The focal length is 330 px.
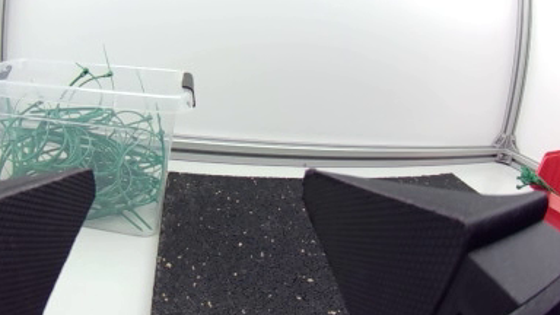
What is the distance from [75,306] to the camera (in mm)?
234

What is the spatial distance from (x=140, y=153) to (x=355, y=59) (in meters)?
0.503

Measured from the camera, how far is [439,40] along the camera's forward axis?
0.710 m

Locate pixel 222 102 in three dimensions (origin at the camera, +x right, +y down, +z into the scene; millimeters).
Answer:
(-110, -105, 621)

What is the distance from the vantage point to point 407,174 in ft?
2.300

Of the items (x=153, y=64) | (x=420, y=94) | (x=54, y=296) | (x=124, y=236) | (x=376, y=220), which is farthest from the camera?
(x=420, y=94)

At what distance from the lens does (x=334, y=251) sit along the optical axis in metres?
0.092

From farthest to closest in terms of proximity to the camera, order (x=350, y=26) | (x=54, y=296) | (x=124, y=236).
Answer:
(x=350, y=26) > (x=124, y=236) > (x=54, y=296)

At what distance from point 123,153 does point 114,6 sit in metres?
0.356

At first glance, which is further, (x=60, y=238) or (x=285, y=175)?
(x=285, y=175)

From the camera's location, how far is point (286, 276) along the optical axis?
33.4cm

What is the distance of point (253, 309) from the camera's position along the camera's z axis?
0.282 m

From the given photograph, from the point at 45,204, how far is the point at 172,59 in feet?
1.811

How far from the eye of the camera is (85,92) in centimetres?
26.1

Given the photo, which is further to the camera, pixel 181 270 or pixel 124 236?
pixel 124 236

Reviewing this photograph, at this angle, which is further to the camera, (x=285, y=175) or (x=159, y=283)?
(x=285, y=175)

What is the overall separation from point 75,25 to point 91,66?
17.4 centimetres

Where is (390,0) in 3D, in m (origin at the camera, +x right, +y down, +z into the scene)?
(0.257, -0.320, 0.637)

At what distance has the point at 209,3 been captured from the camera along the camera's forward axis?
0.542 metres

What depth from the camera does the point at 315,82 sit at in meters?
0.658

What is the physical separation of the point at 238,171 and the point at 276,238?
22.9 cm

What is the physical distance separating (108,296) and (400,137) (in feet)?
2.297

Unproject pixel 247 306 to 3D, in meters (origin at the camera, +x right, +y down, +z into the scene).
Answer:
(-0.023, 0.139, 0.284)
